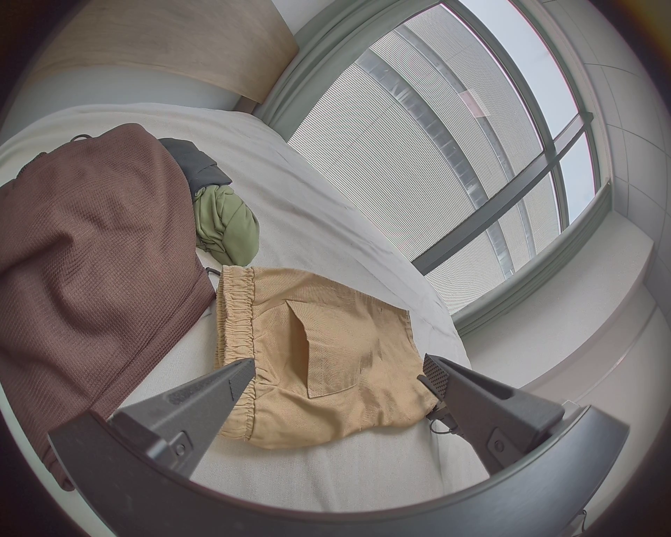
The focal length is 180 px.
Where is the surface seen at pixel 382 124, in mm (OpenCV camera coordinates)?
(284, -881, 905)

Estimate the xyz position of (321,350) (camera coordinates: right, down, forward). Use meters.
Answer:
(-0.015, 0.084, 0.177)

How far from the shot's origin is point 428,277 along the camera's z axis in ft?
4.707

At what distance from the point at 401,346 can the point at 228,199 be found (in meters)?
0.456

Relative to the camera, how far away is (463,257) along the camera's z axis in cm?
131.0

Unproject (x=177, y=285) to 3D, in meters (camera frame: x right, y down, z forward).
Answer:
(-0.147, 0.016, 0.135)

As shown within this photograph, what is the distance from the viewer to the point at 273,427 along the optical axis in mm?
111

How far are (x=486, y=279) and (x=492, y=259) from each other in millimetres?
214

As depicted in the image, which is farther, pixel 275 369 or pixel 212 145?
pixel 212 145

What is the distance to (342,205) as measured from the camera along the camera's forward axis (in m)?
0.801

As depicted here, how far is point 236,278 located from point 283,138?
1.086 meters

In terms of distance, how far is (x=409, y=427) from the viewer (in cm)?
25.4

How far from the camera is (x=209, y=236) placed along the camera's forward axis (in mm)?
200

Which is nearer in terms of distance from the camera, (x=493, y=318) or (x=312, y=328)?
(x=312, y=328)

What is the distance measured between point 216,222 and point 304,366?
0.202m

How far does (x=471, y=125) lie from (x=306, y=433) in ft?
5.309

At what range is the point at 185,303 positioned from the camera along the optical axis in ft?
0.453

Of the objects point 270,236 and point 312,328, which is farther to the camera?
point 270,236

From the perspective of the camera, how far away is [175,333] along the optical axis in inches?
4.78

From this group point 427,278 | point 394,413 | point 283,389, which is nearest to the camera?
point 283,389

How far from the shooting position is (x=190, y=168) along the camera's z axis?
0.598 feet

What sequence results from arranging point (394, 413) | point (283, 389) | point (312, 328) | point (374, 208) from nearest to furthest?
point (283, 389), point (312, 328), point (394, 413), point (374, 208)

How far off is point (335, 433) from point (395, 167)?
4.257ft
